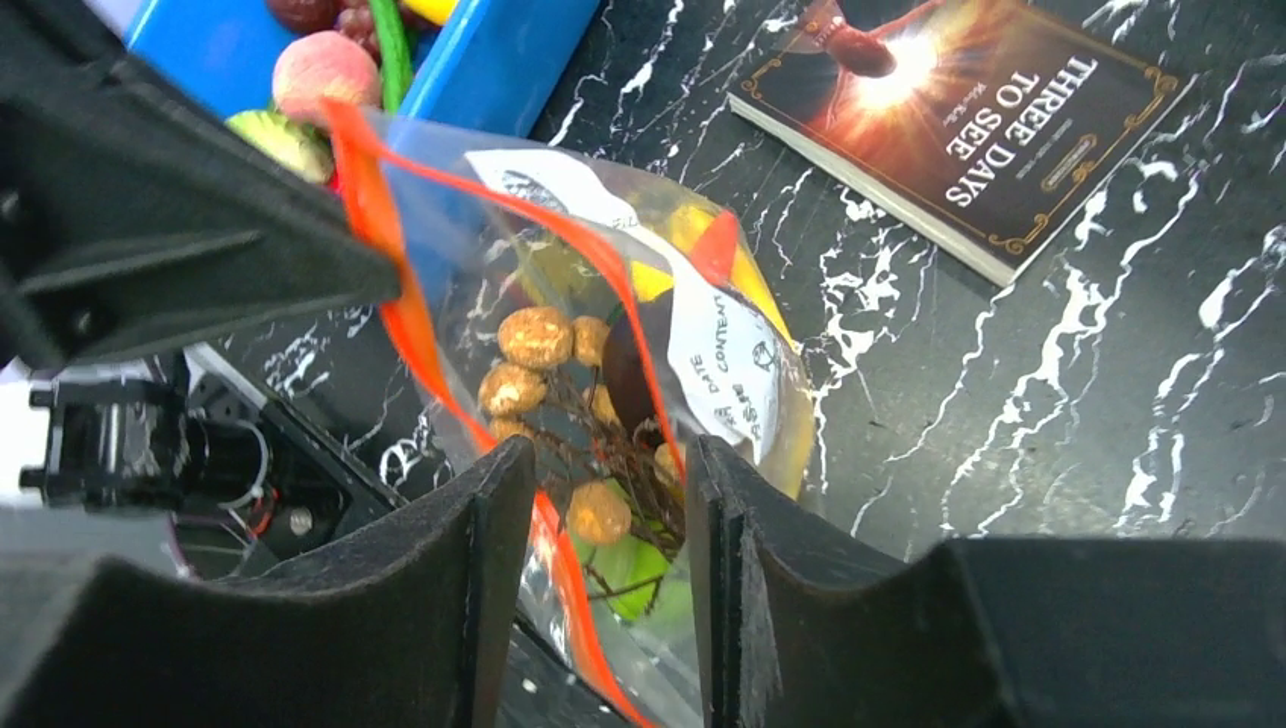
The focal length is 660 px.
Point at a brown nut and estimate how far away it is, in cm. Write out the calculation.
Location: (533, 337)
Endpoints: (498, 338), (573, 338)
Apparent size = 573 - 498 = 75 px
Physical size ~ 2.2 cm
Depth = focal length * physical size / apparent size = 660 * 2.2 / 75 = 19.4 cm
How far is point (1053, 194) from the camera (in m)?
0.35
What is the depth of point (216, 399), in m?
0.54
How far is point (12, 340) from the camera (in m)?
0.15
